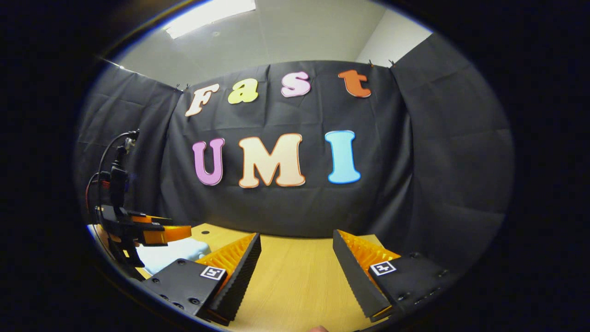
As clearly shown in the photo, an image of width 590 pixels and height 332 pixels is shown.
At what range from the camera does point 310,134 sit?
0.739 metres

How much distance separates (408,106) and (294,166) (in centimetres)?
78.4

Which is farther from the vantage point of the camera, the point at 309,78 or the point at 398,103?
the point at 309,78

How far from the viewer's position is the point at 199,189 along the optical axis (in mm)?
824

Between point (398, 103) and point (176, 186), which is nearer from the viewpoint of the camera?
point (398, 103)

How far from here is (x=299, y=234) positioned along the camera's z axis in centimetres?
73.2

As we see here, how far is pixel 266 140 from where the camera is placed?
775 millimetres

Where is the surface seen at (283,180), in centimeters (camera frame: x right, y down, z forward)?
(-6.2, 6.5, 73.9)

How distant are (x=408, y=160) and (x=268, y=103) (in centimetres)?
89.1

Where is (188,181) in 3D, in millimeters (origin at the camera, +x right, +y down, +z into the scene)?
(-760, 99, 841)

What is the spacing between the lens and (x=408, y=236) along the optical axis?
55.7cm

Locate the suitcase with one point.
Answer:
[170,253]

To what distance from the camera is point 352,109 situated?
27.80 inches

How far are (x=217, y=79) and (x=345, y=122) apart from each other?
1170 millimetres

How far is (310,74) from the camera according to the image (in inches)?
30.81

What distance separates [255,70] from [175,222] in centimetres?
155.8

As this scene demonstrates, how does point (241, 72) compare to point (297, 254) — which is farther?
point (241, 72)

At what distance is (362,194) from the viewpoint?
0.654 m
